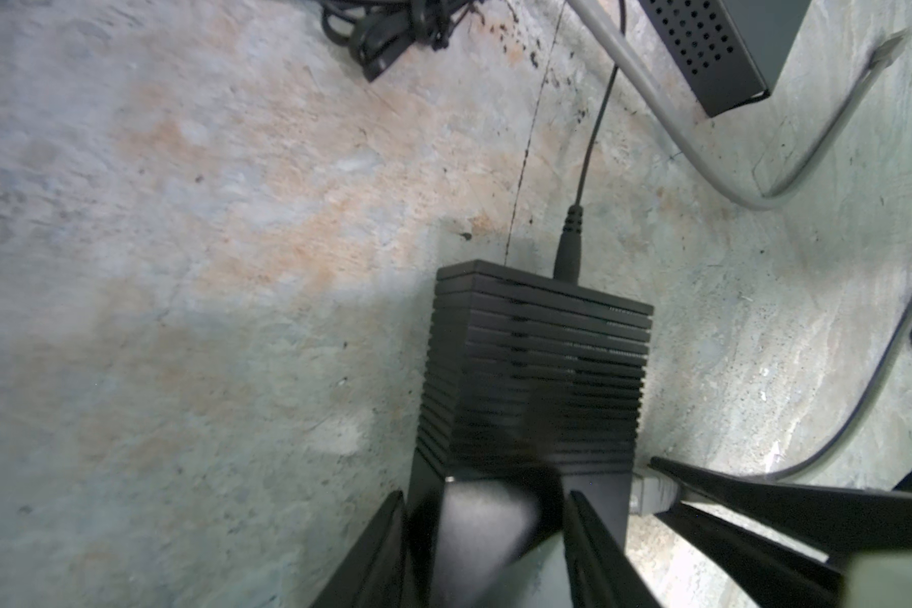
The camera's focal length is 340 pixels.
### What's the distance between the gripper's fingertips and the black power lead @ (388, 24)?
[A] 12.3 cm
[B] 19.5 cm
[A] 12.3 cm

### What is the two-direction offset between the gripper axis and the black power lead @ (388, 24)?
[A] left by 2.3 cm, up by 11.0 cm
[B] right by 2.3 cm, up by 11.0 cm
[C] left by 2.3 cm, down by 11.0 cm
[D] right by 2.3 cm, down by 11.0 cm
[A] left by 2.3 cm, up by 11.0 cm

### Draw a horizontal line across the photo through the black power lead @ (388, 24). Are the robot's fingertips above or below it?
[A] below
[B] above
[A] below

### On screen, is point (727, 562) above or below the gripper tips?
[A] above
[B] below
[B] below

